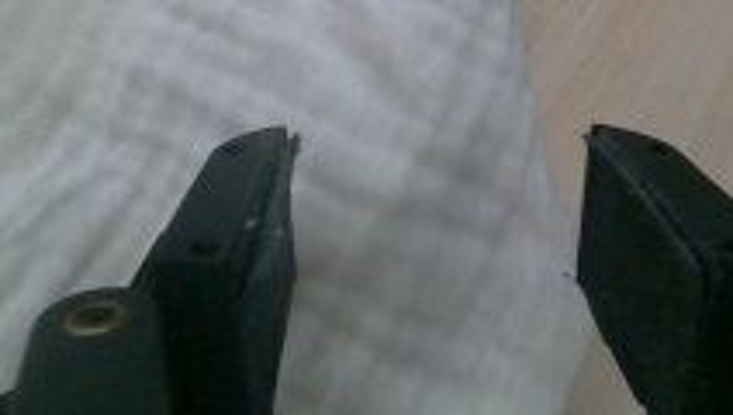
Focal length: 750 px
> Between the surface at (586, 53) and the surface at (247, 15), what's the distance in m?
0.077 metres.
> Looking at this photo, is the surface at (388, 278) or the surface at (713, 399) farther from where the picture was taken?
The surface at (388, 278).
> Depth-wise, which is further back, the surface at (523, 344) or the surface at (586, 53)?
The surface at (586, 53).
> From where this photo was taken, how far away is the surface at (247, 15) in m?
0.159 metres.
